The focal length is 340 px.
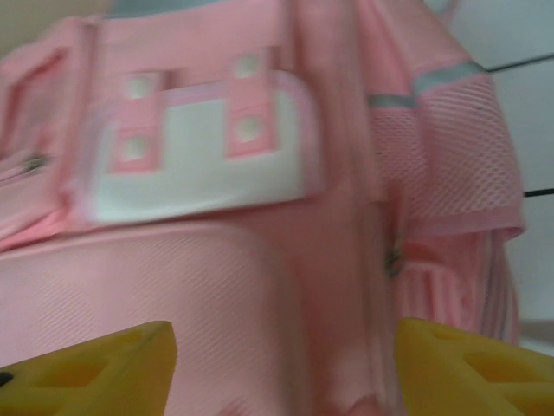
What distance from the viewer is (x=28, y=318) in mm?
165

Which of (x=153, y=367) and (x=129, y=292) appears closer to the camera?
(x=153, y=367)

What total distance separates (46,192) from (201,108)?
9.6 cm

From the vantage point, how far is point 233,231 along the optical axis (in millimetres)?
146

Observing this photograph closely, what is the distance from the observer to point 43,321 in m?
0.162

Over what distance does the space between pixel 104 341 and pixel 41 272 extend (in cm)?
12.3

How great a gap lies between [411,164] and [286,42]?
88mm

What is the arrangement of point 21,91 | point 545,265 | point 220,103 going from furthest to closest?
point 21,91
point 545,265
point 220,103

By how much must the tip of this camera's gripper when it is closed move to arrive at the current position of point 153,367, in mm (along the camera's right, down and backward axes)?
(-31, 2, 13)

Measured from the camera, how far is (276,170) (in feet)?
0.496

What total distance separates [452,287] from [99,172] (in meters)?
0.175

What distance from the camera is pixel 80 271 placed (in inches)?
6.47

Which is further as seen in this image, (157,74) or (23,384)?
(157,74)

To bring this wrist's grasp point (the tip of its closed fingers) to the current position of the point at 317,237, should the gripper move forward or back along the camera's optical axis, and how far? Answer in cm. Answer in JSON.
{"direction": "forward", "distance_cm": 5.5}

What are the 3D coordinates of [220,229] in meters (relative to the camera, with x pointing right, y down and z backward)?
(-0.024, 0.008, -0.147)

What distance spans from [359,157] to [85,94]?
0.526 feet

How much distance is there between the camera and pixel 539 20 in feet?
0.824

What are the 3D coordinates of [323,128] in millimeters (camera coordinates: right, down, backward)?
(22, -38, -158)

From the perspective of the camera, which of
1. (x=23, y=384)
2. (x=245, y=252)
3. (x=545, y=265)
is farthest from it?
(x=545, y=265)

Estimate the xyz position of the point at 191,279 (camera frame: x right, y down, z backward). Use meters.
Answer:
(-0.036, 0.029, -0.144)

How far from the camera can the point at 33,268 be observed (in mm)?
174

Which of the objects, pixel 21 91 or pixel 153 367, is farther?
pixel 21 91

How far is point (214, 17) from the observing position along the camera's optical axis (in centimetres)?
18.8

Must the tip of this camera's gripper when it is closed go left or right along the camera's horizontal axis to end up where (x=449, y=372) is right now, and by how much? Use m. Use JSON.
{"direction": "right", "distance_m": 0.031}

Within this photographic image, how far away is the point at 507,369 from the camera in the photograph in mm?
69

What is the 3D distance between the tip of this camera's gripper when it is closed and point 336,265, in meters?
0.058

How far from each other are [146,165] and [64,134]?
0.064 meters
